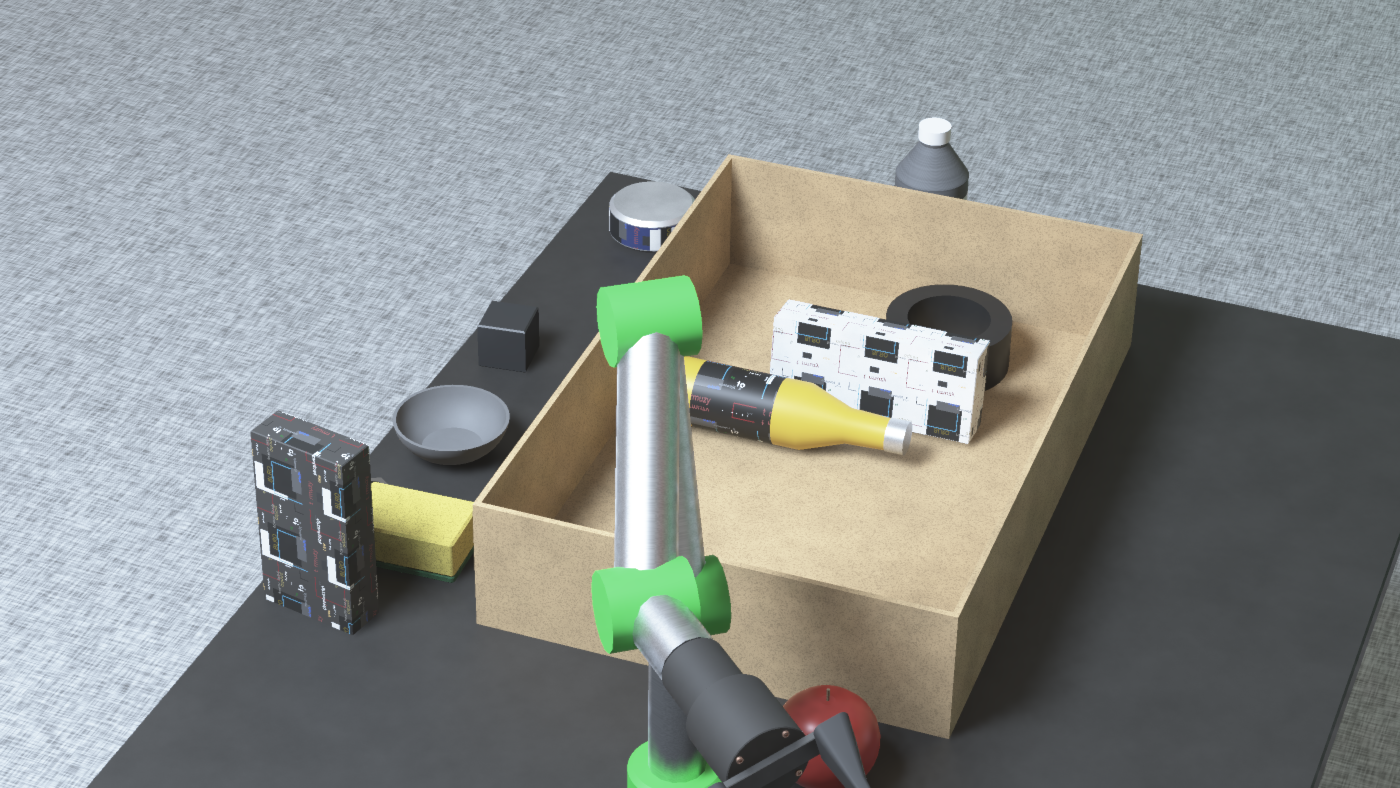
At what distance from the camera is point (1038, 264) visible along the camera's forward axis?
9.277 ft

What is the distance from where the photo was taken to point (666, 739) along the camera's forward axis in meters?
2.258

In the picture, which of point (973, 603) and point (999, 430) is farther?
point (999, 430)

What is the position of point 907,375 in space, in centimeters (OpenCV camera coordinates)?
(18.2, -1.6, 268.7)

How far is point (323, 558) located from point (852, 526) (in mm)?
458

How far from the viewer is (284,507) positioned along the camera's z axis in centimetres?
244.2

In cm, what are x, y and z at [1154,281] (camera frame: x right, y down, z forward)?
(60.7, -15.0, 408.5)

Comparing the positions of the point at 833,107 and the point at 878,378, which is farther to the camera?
the point at 833,107

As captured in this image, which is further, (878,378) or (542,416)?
(878,378)

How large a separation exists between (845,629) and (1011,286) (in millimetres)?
597

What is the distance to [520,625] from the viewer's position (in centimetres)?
247.4

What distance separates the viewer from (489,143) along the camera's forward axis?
437.1 centimetres

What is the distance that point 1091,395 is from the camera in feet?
8.823

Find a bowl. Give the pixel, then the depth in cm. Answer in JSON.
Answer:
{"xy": [451, 423], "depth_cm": 271.5}

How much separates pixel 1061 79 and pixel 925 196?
1774mm

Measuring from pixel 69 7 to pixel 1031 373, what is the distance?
2.365 meters

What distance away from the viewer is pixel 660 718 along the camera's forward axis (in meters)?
2.249

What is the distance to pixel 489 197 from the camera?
424.6cm

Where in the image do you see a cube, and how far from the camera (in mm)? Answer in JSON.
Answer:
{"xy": [508, 336], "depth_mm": 2775}
